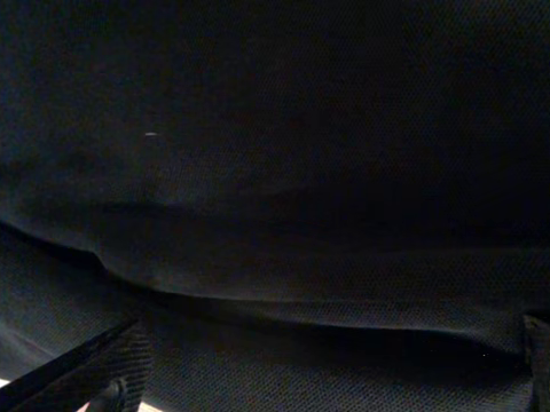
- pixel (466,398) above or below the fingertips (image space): below
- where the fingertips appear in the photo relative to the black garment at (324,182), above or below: below
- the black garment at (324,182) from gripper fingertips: 4.2 centimetres
